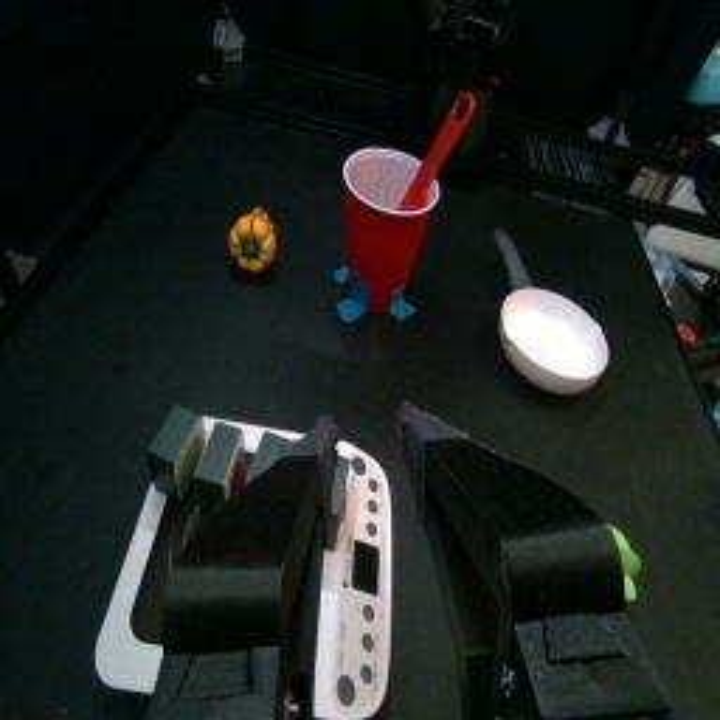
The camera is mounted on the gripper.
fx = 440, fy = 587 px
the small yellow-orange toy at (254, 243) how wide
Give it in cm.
5.3 cm
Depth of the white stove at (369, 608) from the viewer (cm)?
30.0 cm
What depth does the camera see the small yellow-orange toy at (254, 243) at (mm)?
496 mm
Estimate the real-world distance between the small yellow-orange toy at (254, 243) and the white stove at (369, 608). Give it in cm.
32.5 cm
